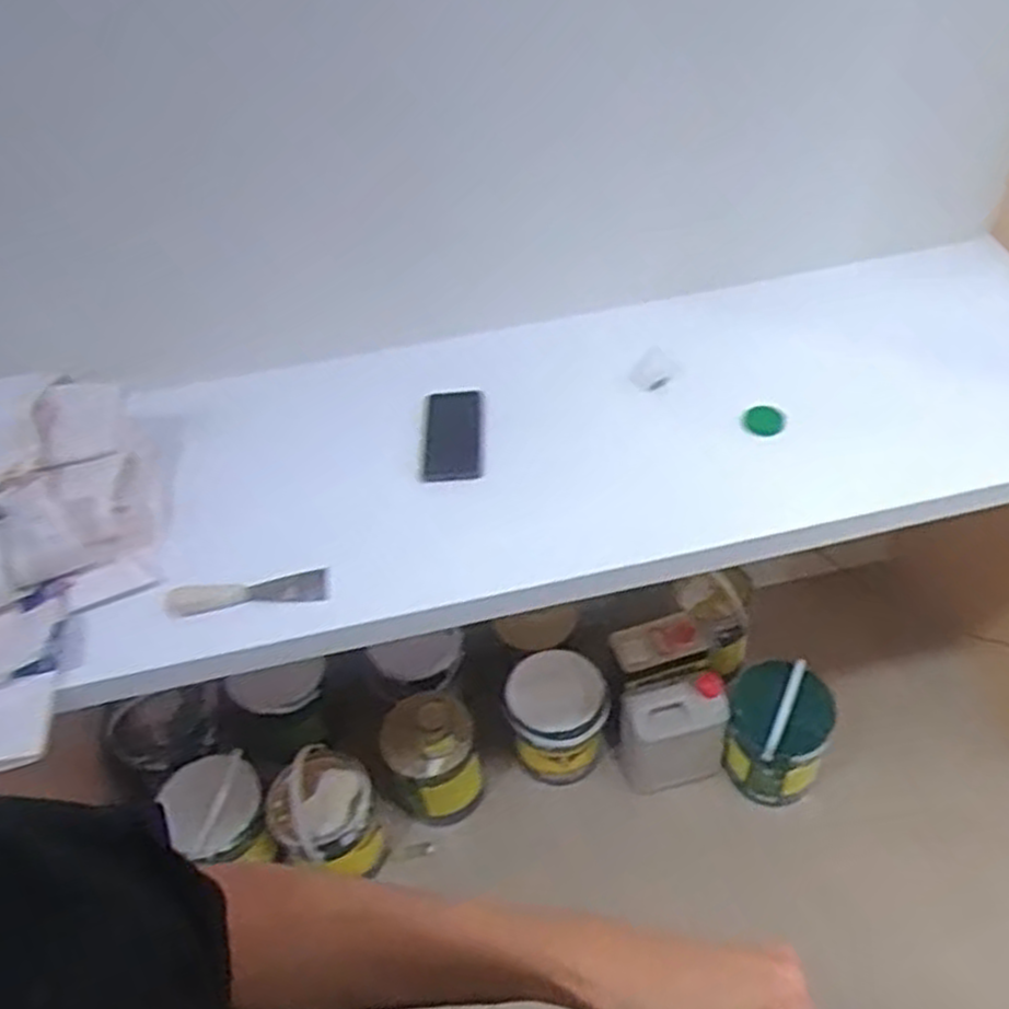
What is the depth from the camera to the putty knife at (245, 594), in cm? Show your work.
Edge pixels: (164, 606), (329, 584)
True size across the line of sight ≈ 18.5 cm
Size in pixels = √((329 - 164)² + (606 - 584)²) = 166 px
Focal length ≈ 870 px
Depth = focal length × true size / size in pixels = 870 × 18.5 / 166 = 97.0 cm
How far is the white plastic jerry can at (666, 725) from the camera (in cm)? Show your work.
Edge pixels: (673, 679), (673, 788)
True size across the line of sight ≈ 19.3 cm
Size in pixels = 788 - 679 = 109 px
Depth = focal length × true size / size in pixels = 870 × 19.3 / 109 = 154.0 cm
